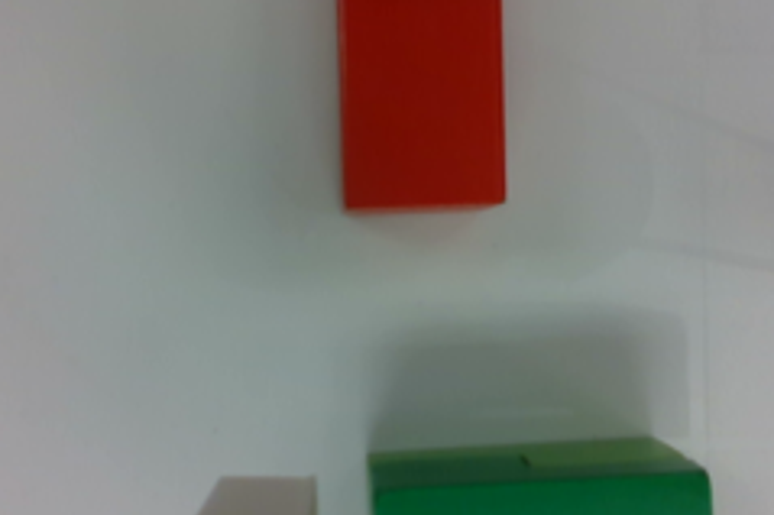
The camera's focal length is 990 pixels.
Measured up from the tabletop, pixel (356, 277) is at 0mm.
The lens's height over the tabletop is 201mm.
